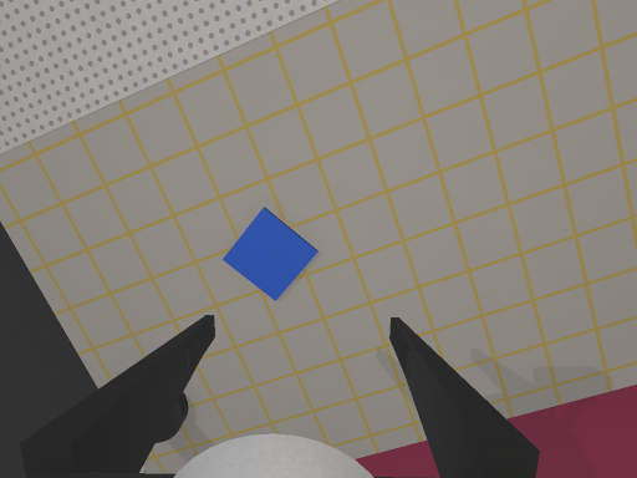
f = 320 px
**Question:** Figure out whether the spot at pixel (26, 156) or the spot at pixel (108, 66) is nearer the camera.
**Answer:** The spot at pixel (26, 156).

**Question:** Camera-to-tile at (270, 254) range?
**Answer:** Approximately 358 millimeters.

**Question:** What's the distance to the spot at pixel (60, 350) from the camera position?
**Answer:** Approximately 610 millimeters.

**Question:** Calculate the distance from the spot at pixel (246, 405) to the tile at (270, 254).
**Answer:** Approximately 208 millimeters.

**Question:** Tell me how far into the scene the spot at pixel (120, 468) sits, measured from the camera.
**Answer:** Approximately 98 millimeters.

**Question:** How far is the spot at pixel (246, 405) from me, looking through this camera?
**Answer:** Approximately 410 millimeters.

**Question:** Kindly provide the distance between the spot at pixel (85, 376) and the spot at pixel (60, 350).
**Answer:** Approximately 74 millimeters.

